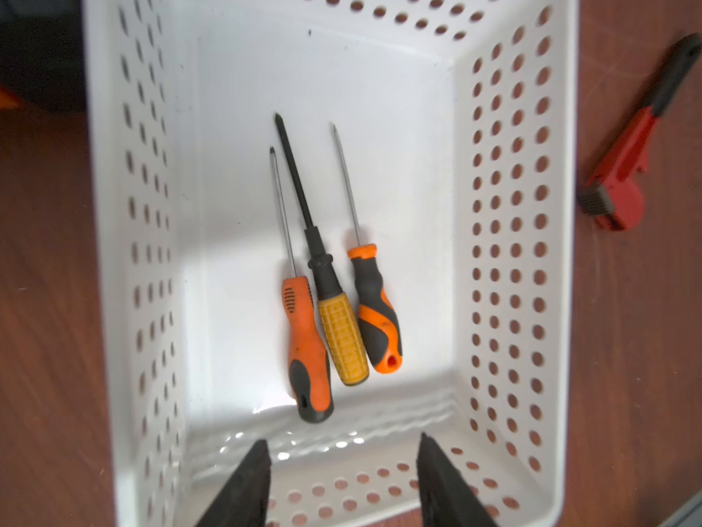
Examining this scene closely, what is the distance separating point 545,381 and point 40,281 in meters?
0.277

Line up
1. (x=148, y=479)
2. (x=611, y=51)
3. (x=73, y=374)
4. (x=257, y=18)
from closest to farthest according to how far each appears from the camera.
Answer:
1. (x=148, y=479)
2. (x=73, y=374)
3. (x=257, y=18)
4. (x=611, y=51)

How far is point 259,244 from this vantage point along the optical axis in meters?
0.192

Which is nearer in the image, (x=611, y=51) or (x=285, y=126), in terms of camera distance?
(x=285, y=126)

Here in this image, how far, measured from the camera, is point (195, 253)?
179 mm

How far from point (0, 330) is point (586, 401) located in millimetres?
441

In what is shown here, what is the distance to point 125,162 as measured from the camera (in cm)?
11.0

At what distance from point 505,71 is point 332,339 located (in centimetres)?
18.8

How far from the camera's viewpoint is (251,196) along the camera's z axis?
0.190m

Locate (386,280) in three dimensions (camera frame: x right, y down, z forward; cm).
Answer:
(2.5, 1.2, 22.2)

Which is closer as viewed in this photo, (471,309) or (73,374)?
(73,374)

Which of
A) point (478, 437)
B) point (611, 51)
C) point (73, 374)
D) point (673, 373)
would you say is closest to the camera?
point (73, 374)

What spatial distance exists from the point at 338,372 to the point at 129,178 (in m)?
0.145

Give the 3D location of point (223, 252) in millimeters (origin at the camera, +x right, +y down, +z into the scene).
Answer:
(-77, -6, 185)

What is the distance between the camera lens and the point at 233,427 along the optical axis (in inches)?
7.38

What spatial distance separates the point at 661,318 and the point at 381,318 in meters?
0.343

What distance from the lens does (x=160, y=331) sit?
13.9cm

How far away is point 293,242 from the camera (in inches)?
7.86

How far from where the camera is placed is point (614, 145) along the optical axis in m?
0.292

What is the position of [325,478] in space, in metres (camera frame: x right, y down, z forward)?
(-0.016, 0.129, 0.194)

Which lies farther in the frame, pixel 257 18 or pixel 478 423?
pixel 478 423

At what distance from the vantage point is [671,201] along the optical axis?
1.100 ft

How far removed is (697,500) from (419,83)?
1.786ft
